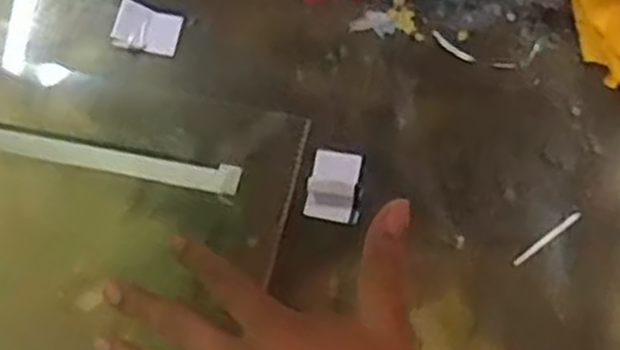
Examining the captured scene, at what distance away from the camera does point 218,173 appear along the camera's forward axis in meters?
0.475

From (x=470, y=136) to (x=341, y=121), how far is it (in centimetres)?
7.6

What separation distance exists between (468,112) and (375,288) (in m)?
0.130

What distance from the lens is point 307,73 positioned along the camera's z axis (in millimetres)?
491

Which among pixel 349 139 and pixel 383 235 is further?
pixel 349 139

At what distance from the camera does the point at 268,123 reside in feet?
1.618

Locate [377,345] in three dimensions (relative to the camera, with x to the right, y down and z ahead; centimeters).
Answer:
(3.4, 8.4, 40.3)

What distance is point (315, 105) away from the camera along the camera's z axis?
48.6cm

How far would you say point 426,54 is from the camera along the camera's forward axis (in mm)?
491

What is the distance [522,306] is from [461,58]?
180 millimetres

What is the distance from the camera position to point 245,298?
1.398 ft

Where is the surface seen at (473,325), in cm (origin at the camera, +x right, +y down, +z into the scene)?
(11.3, 10.4, 55.9)

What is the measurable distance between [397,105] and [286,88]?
0.220 feet

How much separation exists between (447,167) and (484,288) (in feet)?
0.414

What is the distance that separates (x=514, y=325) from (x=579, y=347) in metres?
0.045

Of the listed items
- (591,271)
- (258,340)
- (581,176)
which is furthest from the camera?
(591,271)

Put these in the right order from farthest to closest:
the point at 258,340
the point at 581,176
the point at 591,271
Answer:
the point at 591,271, the point at 581,176, the point at 258,340

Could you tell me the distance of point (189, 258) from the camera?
45.1 centimetres

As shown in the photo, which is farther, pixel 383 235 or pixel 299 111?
pixel 299 111

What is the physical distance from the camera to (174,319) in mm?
426

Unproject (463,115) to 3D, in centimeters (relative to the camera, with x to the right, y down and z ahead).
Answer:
(9.0, -3.5, 47.8)

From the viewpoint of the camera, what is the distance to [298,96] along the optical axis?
0.488 m
